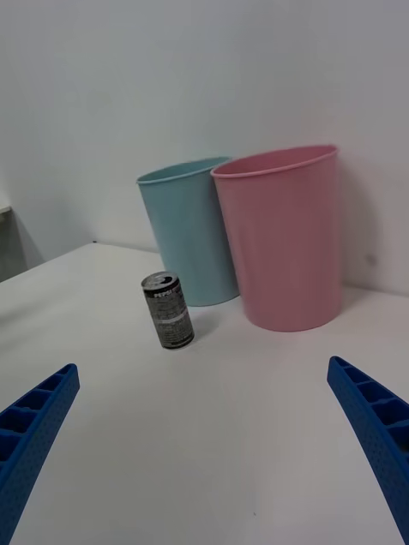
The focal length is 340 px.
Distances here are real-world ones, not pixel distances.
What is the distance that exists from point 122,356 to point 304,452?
292 millimetres

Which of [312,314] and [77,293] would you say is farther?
[77,293]

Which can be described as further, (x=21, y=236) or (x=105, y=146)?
(x=21, y=236)

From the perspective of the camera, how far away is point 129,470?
1.054ft

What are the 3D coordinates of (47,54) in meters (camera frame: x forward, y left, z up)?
(0.829, 0.390, 0.543)

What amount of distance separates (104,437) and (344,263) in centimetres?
41.4

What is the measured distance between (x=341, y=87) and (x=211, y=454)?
0.45 meters

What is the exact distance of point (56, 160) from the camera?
1.05 metres

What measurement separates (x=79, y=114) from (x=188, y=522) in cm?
89.3

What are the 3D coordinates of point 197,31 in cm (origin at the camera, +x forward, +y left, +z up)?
(52.2, 1.1, 37.7)

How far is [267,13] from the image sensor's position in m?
0.44

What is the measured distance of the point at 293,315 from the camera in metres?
0.45

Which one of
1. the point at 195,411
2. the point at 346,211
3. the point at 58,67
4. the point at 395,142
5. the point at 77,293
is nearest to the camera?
the point at 195,411

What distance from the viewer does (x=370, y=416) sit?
0.338 ft

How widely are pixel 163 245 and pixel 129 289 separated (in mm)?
189

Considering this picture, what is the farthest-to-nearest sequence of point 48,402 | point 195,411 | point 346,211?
point 346,211, point 195,411, point 48,402

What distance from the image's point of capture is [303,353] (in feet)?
1.37

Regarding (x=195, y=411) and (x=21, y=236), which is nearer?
(x=195, y=411)

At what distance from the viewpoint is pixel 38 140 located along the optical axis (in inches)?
42.24

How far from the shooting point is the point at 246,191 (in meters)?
0.39

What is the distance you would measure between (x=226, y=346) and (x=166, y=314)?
9.4 cm

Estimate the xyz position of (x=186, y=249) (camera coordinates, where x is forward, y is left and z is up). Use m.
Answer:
(0.537, 0.029, 0.036)

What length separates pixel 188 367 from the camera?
1.453 ft
